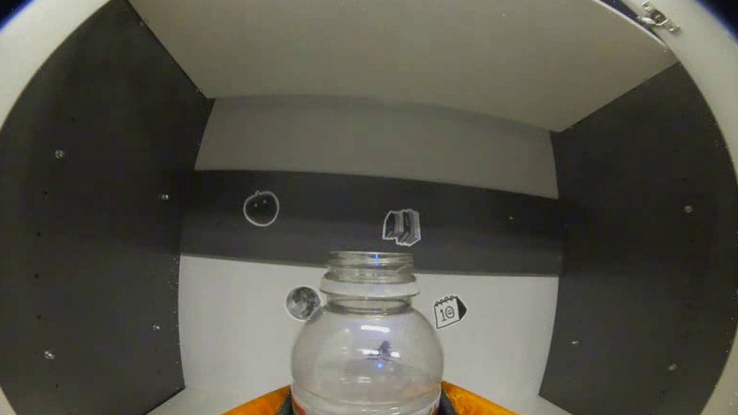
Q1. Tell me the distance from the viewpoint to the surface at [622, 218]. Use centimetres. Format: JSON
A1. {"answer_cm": 23.2}

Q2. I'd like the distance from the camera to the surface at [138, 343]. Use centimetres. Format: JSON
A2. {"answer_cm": 19.9}

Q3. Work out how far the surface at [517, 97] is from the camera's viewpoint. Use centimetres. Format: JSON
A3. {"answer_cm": 31.4}

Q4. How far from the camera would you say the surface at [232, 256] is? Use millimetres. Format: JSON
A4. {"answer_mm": 305}

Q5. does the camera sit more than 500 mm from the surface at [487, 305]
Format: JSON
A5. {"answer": false}

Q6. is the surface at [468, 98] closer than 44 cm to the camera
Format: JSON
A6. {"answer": true}

